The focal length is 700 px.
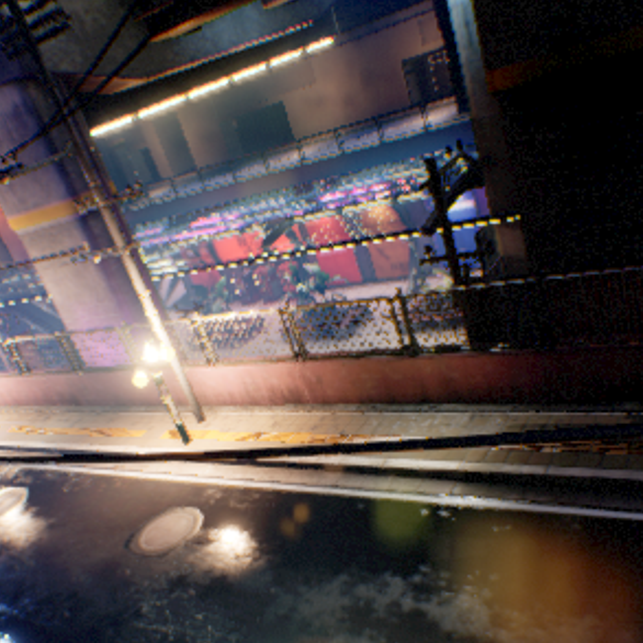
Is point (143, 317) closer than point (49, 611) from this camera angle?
No

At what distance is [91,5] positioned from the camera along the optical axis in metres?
18.6

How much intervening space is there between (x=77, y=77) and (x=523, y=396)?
1320 cm

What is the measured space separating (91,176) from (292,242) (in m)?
26.9

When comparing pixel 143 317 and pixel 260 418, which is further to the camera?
pixel 143 317

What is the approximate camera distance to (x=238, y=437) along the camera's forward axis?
14547 mm

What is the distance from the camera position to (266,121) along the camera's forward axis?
67.6 metres

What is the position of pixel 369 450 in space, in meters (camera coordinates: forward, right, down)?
(2.24, 0.15, 0.43)

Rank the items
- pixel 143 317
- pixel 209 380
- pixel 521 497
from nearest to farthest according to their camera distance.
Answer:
pixel 521 497 → pixel 209 380 → pixel 143 317

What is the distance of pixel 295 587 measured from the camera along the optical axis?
9833 millimetres

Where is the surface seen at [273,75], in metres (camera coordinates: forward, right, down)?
(62.95, -4.19, -19.78)

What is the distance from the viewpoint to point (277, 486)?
1265 cm

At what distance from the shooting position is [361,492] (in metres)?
11.6

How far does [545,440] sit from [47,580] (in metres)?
12.4

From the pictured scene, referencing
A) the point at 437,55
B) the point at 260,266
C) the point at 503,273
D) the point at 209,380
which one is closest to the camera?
the point at 209,380

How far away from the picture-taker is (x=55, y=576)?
476 inches

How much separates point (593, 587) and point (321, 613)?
352cm

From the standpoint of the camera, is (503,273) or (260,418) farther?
(503,273)

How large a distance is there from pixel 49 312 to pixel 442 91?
112 feet

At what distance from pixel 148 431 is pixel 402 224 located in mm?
23296

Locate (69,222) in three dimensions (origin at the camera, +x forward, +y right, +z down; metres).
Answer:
(18.68, -6.57, -2.42)

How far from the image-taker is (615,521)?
30.1 feet

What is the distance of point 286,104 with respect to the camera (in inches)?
2499
